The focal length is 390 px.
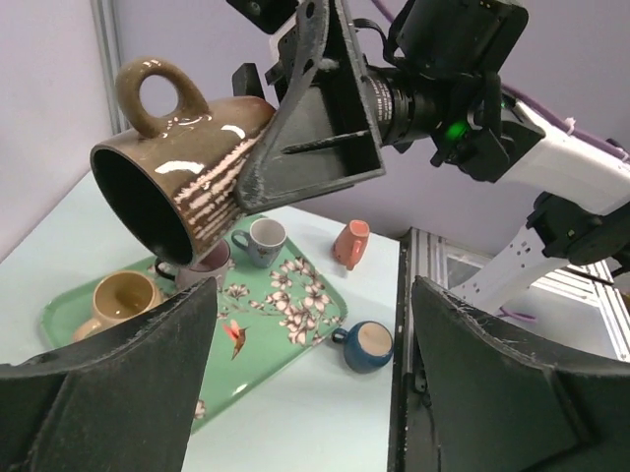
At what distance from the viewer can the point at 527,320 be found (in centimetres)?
84.6

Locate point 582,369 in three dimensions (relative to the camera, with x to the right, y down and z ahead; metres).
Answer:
(0.041, 0.020, 0.059)

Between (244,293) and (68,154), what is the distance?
0.435 m

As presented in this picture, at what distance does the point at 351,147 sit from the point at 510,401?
0.528 ft

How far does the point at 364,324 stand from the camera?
67.2 centimetres

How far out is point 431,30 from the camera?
0.241m

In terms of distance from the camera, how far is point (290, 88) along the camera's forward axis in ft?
0.644

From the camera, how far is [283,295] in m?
0.734

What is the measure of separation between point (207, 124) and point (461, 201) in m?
0.793

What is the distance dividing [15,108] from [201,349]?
67.0cm

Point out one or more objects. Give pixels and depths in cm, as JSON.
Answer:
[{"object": "mug", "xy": [187, 167], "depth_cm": 16.2}]

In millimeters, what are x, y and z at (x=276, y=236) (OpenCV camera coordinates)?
(-81, -5, 740)

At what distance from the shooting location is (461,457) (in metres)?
0.097

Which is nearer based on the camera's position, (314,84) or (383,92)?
(314,84)

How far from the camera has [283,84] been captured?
0.862 ft

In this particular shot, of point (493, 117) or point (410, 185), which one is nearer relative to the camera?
point (493, 117)

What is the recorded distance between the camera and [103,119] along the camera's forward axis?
32.26 inches

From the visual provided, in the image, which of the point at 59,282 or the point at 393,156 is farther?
the point at 393,156
